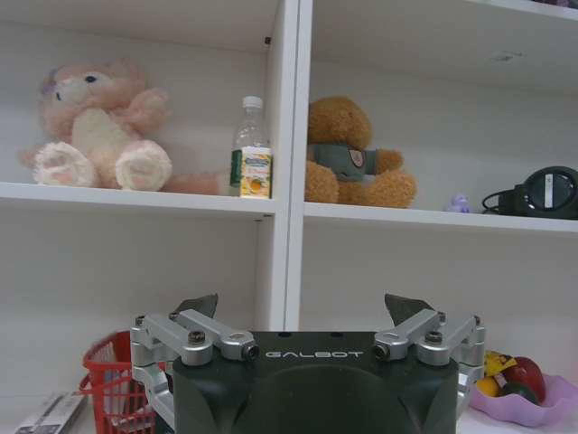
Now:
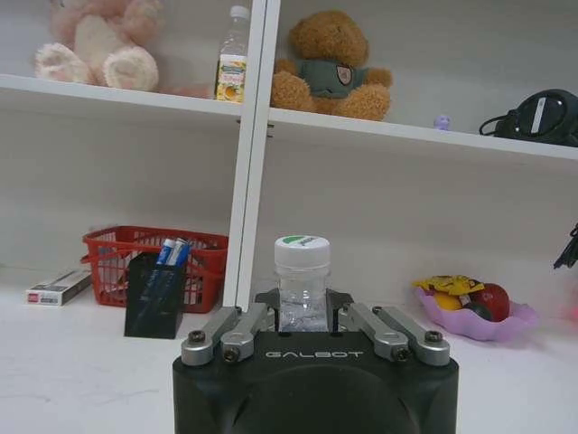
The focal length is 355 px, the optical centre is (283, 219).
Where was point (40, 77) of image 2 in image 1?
[41, 180]
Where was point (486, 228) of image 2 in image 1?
[498, 295]
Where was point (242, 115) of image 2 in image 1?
[276, 212]
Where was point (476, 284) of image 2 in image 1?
[507, 359]
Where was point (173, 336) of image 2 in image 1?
out of view
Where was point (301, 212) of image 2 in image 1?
[317, 297]
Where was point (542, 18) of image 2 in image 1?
[517, 99]
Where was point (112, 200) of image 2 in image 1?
[106, 301]
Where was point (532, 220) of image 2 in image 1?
[539, 283]
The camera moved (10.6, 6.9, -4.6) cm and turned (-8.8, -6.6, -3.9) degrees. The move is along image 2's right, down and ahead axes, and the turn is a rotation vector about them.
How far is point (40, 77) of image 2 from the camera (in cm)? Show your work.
In image 1: (41, 180)
Lens distortion: small
With the camera's turn undone = (41, 180) rotated by (8.8, 6.6, 3.9) degrees = (95, 113)
Shift in x = 95 − 40 = 55 px
Pixels from centre = 95 − 283 = -188 px
Depth = (focal length × move right − pixels from centre × move ahead) ÷ shift = (355 × 10.6 − (-188) × (-4.6)) ÷ 55 = (3763 − 864.8) ÷ 55 = 2898.2 ÷ 55 = 52.7 cm
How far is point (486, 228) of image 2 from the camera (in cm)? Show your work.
In image 1: (498, 295)
Lens distortion: small
With the camera's turn undone = (498, 295) rotated by (8.8, 6.6, 3.9) degrees = (548, 260)
Shift in x = 548 − 486 = 62 px
Pixels from centre = 548 − 283 = 265 px
Depth = (focal length × move right − pixels from centre × move ahead) ÷ shift = (355 × 10.6 − 265 × (-4.6)) ÷ 62 = (3763 − (-1219)) ÷ 62 = 4982 ÷ 62 = 80.4 cm
